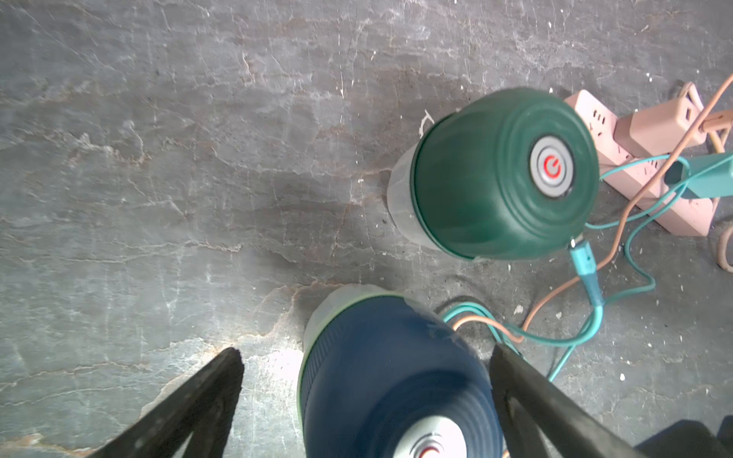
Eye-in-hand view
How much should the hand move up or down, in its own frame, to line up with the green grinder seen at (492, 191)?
up by 47 millimetres

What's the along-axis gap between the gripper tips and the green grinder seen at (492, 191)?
44 millimetres

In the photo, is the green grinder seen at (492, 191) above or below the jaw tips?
above

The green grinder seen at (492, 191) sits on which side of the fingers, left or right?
right

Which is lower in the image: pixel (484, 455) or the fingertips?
pixel (484, 455)

